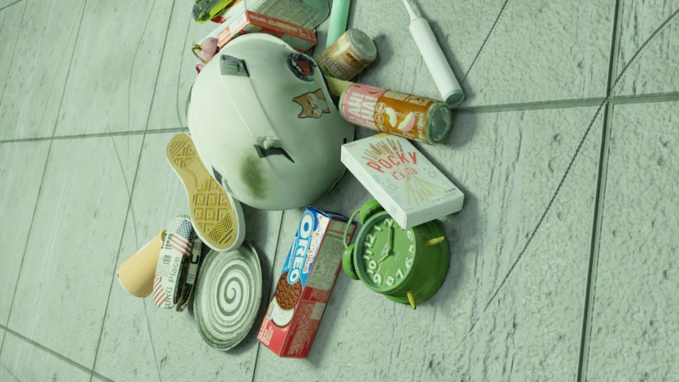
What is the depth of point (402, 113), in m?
0.954
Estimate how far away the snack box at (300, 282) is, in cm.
104.3
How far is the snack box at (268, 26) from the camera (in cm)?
118.7
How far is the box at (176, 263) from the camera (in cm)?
127.7
